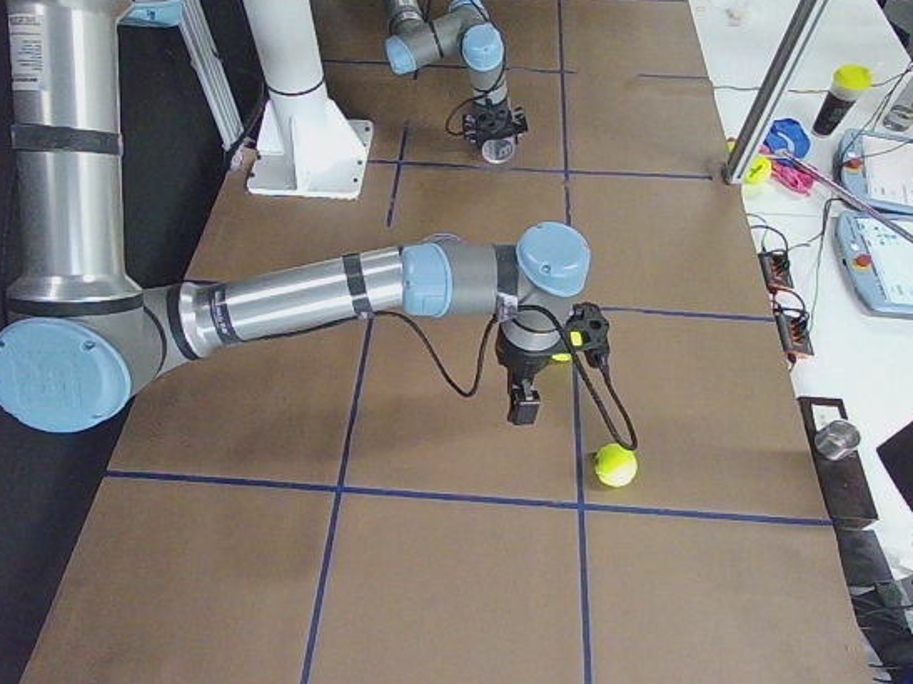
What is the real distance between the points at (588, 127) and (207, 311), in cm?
114.4
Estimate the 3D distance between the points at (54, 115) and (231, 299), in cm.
25.9
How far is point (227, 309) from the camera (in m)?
0.727
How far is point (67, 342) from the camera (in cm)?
55.5
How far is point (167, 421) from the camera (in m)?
1.091
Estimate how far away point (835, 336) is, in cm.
131.5
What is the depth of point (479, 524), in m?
0.987
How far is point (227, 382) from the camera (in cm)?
113.7
